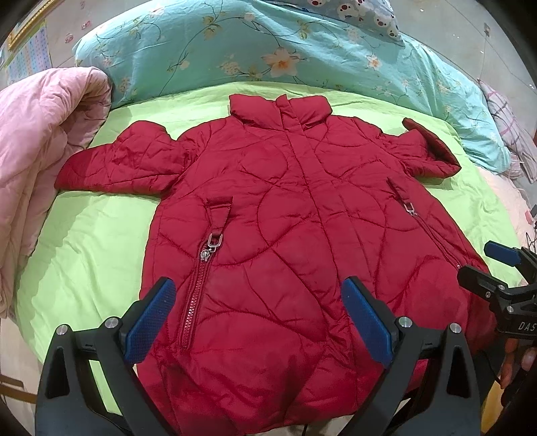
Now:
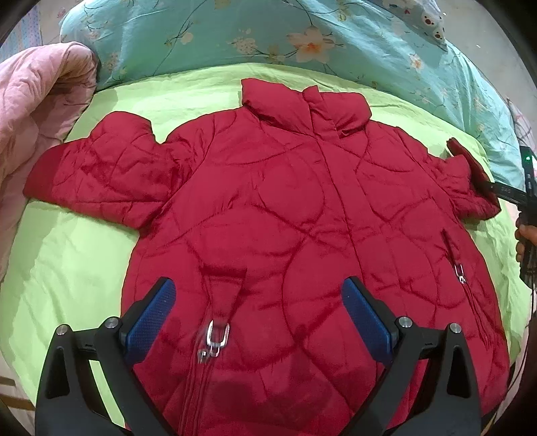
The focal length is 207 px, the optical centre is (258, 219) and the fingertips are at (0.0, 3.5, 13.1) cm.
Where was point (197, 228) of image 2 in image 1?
[202, 186]
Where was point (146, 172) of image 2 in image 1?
[167, 156]
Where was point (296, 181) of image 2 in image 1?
[267, 156]
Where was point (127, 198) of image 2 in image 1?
[153, 173]
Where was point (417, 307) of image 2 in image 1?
[365, 228]
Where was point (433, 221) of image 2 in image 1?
[378, 174]
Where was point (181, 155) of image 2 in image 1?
[189, 147]
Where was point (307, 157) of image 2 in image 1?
[276, 143]
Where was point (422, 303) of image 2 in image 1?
[371, 226]
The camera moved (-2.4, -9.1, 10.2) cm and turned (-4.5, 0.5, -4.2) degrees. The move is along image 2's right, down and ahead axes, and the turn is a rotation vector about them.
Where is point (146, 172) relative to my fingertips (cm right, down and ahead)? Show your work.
Same point in image 1: (167, 156)
Lens distortion: too large to triangulate
Estimated depth: about 20.4 cm
Right of the camera: about -12.6 cm
Down from the camera: about -5.3 cm
From the fingertips = (right, down, depth) - fingertips = (-12.6, -5.3, 20.4) - (0.0, 3.5, 13.1) = (-12.6, -8.8, 7.3) cm
Is that point where the fingertips would close? no
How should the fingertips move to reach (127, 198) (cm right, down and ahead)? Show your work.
Same point in image 1: (153, 173)
Lens distortion: too large to triangulate
Estimated depth: about 20.1 cm
Right of the camera: about -15.0 cm
Down from the camera: about -2.4 cm
From the fingertips = (right, down, depth) - fingertips = (-15.0, -2.4, 20.1) - (0.0, 3.5, 13.1) = (-15.0, -5.9, 7.0) cm
Is that point where the fingertips would close? no
